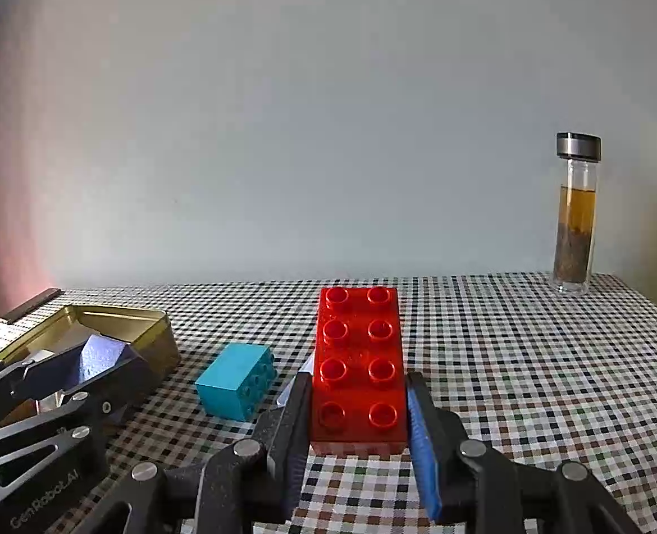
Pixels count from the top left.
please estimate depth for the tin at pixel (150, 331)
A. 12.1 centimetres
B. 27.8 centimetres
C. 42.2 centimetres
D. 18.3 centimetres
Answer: B
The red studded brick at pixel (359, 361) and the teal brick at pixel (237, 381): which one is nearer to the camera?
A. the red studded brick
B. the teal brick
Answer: A
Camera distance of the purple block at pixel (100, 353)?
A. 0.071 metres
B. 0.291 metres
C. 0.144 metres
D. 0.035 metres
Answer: C
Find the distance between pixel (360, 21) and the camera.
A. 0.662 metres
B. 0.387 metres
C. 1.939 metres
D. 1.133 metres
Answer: B
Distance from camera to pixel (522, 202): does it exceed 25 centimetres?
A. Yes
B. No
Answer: A
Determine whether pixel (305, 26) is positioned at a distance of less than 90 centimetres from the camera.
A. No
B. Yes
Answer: B
